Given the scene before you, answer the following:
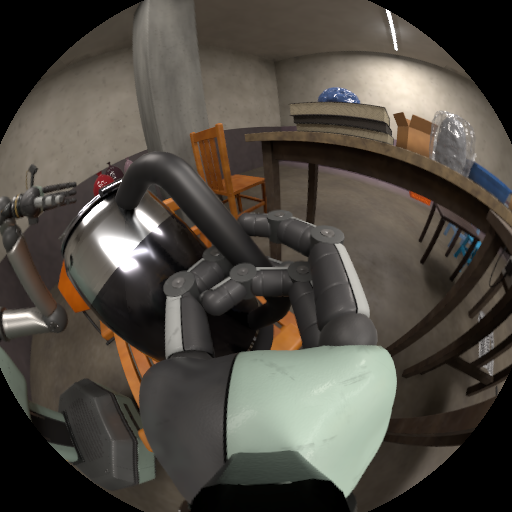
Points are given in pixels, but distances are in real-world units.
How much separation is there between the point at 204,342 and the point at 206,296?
0.027 meters

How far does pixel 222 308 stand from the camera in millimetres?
85

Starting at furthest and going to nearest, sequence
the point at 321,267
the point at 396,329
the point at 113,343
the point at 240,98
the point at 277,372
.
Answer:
the point at 240,98
the point at 113,343
the point at 396,329
the point at 321,267
the point at 277,372

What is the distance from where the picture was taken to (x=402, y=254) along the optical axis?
3.181 feet

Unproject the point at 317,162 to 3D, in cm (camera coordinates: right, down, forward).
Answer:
(21.7, -33.0, 50.4)

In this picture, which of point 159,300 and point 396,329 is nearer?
point 159,300

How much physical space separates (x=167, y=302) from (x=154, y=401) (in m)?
0.060

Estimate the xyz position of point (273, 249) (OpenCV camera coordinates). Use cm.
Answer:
(9.9, -3.7, 94.8)

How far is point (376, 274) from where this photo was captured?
881 mm

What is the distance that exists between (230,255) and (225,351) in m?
0.095

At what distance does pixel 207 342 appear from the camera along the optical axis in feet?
0.219

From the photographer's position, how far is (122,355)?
26.9cm

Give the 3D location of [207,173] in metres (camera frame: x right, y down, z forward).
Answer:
(-0.353, -0.601, 1.091)

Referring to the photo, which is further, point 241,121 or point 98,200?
point 241,121

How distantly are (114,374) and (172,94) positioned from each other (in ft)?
5.956

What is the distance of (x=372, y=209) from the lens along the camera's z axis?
1520mm

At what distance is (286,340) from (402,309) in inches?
33.95

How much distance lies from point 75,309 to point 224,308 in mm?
1122

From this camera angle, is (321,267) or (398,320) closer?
(321,267)

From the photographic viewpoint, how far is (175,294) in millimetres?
84

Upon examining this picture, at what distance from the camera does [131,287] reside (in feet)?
0.302

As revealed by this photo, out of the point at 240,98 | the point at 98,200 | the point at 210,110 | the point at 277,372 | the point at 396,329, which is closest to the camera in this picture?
the point at 277,372

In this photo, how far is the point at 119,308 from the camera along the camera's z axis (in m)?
0.089
